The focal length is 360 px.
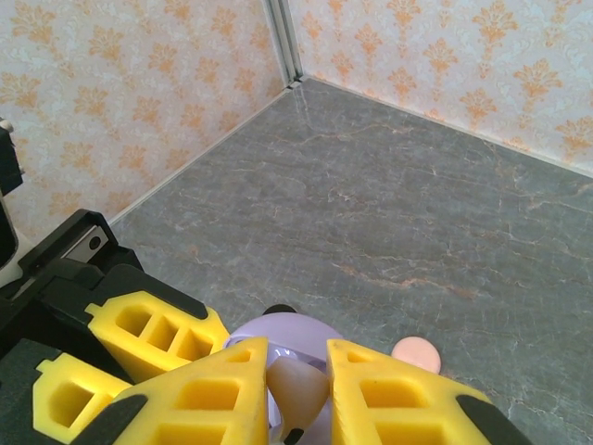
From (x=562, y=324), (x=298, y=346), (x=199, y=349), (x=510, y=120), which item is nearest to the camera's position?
(x=298, y=346)

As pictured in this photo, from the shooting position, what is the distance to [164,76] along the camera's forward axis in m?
0.66

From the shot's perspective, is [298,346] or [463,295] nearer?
[298,346]

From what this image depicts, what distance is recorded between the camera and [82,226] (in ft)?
0.50

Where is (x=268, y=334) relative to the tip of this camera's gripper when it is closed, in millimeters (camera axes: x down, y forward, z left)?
(-1, 13, 10)

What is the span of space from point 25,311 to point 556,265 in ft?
1.61

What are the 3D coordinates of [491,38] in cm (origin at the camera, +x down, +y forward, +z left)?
(-24.7, 48.9, -26.1)

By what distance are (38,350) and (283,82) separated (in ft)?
2.71

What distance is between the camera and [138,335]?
12.9cm

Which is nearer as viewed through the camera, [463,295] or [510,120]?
[463,295]

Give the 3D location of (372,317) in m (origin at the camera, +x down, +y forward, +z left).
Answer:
(0.116, 0.427, -0.086)

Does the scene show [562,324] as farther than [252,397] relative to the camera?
Yes

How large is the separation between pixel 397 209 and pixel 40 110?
561 millimetres

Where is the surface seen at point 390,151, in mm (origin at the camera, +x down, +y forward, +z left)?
(-111, 593, -148)

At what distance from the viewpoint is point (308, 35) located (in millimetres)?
748

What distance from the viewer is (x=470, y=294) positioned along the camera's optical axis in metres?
0.42

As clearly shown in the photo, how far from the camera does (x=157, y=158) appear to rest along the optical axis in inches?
28.58

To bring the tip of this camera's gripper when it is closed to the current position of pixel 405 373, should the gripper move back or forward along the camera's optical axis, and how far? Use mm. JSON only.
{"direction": "back", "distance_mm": 22}

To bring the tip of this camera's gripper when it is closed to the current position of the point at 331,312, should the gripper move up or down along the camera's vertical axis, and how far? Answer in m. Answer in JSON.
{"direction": "down", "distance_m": 0.079}

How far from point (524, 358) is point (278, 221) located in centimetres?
35.0

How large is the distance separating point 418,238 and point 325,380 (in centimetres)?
41.6

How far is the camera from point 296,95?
2.488 ft

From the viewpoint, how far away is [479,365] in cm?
37.0

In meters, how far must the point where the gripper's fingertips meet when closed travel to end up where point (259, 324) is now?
0.02

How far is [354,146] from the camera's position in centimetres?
62.0

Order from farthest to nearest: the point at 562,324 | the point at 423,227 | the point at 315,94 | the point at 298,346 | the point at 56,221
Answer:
the point at 315,94 > the point at 56,221 > the point at 423,227 > the point at 562,324 > the point at 298,346

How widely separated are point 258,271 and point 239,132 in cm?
33.3
